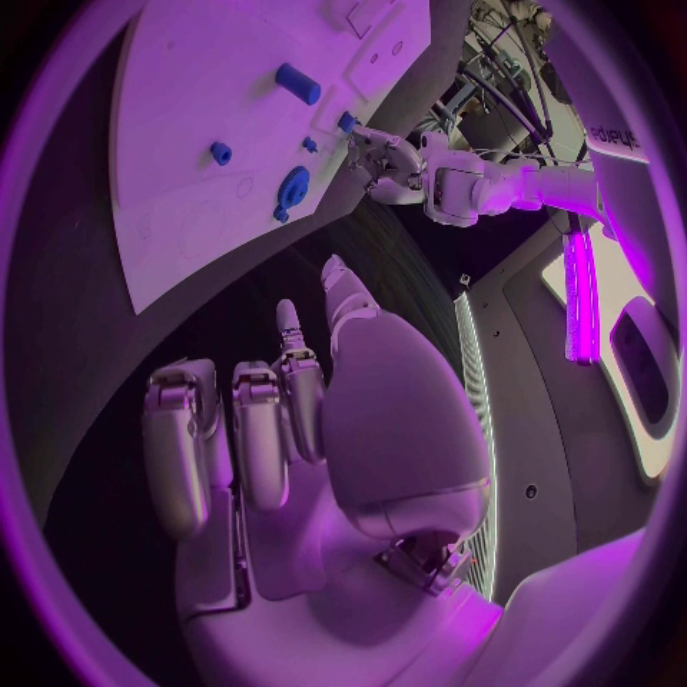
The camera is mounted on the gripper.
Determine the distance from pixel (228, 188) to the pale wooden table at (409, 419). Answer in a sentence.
I can't find the pale wooden table in this picture.
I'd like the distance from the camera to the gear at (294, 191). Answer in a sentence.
The estimated depth of the gear at (294, 191) from the camera is 259 millimetres.
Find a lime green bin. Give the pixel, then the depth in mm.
I can't answer that: there isn't a lime green bin in the photo.
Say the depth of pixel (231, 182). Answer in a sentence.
The picture puts pixel (231, 182) at a depth of 159 millimetres.
